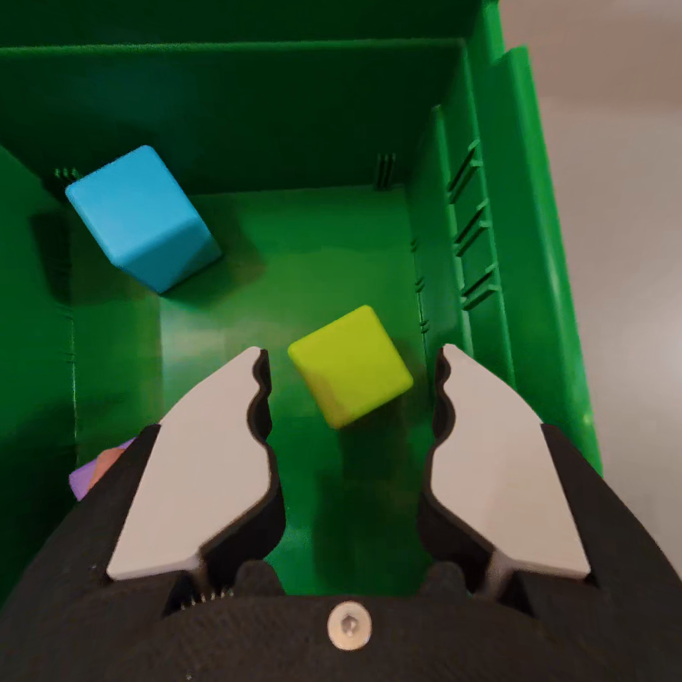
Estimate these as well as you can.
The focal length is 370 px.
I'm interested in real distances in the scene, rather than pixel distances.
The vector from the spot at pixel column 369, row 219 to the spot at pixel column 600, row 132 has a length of 0.15 meters.
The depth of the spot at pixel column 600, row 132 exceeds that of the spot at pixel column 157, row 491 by 0.16 meters.
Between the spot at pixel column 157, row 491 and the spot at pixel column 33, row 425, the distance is 0.13 meters.
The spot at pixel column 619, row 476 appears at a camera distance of 0.19 meters.
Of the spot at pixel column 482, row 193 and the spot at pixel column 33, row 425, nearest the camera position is the spot at pixel column 482, row 193.
